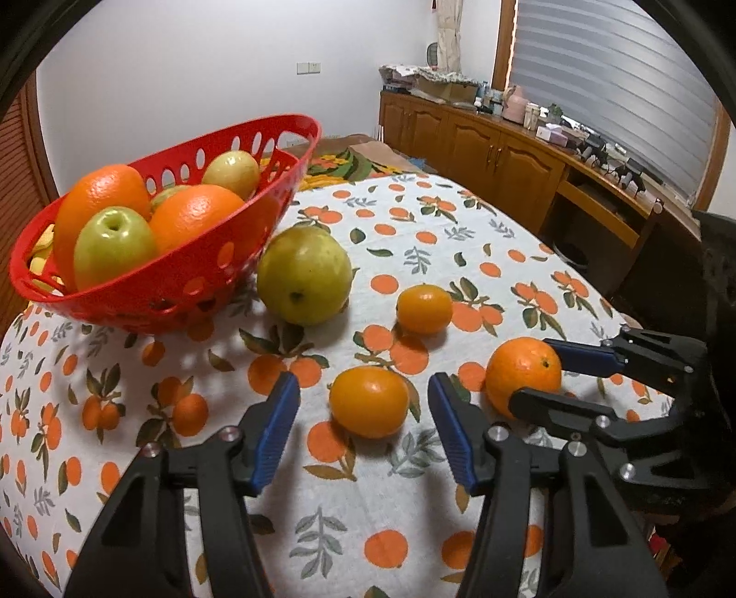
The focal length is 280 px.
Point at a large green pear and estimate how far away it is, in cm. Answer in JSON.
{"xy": [304, 275], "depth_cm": 14.5}
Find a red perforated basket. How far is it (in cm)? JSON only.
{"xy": [193, 285], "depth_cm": 11.7}
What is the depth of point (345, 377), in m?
0.13
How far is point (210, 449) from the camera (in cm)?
6.4
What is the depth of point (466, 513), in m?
0.11
